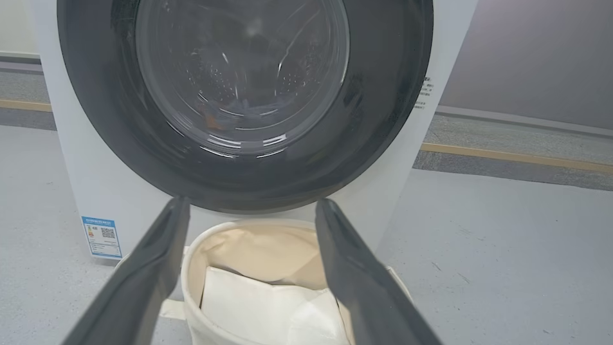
depth to the washing machine door at x=110, y=108:
42.3cm
distance camera to the blue sticker at x=102, y=238:
61.4cm
depth at the white sheet at x=251, y=315:
54.0cm
point x=548, y=138 camera range:
141.0cm
distance the white sheet at x=251, y=315 to the washing machine door at x=110, y=108:
40.8cm
distance point x=563, y=313 to the blue sticker at x=102, y=238:
105.6cm
